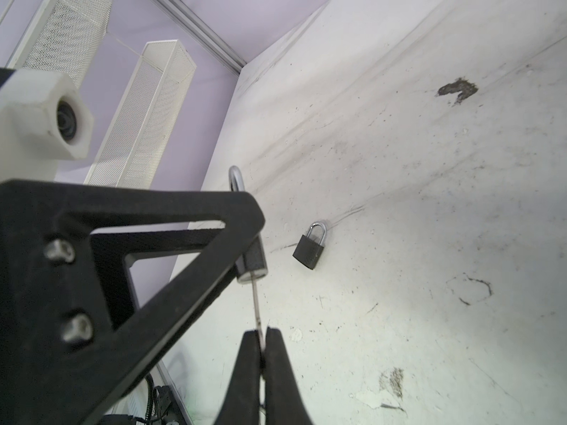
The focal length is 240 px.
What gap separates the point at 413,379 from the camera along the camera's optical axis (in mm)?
192

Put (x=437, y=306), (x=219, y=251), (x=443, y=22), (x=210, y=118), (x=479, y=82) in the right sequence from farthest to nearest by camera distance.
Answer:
(x=210, y=118)
(x=443, y=22)
(x=479, y=82)
(x=437, y=306)
(x=219, y=251)

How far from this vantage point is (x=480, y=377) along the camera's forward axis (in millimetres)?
170

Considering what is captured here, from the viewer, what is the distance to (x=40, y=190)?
0.062 metres

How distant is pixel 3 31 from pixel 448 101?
27.04 inches

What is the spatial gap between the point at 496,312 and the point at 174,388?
450 mm

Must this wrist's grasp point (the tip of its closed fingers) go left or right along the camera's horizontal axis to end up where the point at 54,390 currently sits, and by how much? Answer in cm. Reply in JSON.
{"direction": "left", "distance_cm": 3.8}

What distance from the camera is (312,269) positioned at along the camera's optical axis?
27.9 centimetres

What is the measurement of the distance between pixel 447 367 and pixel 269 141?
37.1 centimetres

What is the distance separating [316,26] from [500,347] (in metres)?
0.507

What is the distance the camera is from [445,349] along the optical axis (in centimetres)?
18.5

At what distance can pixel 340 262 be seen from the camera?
0.263 m

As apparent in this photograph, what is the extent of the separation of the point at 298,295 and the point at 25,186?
261 mm

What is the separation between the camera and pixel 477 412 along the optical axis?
0.545 ft

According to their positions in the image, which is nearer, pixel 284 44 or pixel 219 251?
pixel 219 251

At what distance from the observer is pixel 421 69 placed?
0.888 feet

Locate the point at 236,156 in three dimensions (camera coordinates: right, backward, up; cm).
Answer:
(-10.5, -51.3, 11.5)

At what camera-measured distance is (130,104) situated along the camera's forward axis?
49.4 cm

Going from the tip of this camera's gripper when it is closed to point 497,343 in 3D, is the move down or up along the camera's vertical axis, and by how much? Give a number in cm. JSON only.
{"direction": "down", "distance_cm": 3.0}

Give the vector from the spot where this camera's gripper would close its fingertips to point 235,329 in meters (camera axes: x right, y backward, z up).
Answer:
(-0.061, -0.246, -0.109)

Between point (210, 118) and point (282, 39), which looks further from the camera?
point (210, 118)

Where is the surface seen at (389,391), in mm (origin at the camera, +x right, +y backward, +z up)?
(81, -199, -130)

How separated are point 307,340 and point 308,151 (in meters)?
0.233

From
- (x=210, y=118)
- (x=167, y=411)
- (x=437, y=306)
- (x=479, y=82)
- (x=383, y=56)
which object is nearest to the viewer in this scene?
(x=437, y=306)

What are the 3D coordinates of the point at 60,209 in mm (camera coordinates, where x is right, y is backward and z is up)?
(-65, -63, 1)

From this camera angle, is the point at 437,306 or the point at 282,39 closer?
the point at 437,306

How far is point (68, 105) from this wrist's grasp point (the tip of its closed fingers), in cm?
13.6
